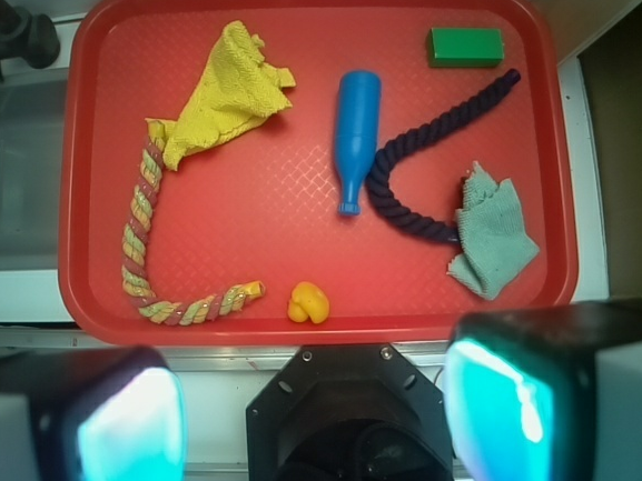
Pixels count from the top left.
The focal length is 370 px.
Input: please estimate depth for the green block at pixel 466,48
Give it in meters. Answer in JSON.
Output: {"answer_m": 0.280}
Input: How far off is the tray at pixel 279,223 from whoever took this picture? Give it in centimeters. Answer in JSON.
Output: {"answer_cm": 27.8}
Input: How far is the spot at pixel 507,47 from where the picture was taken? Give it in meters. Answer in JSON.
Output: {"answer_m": 0.291}
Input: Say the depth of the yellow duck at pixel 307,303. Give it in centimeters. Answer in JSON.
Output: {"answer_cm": 25.9}
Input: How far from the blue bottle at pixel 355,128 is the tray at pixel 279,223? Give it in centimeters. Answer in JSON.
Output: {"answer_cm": 8.9}
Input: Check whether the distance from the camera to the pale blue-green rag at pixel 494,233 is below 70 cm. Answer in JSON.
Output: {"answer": true}
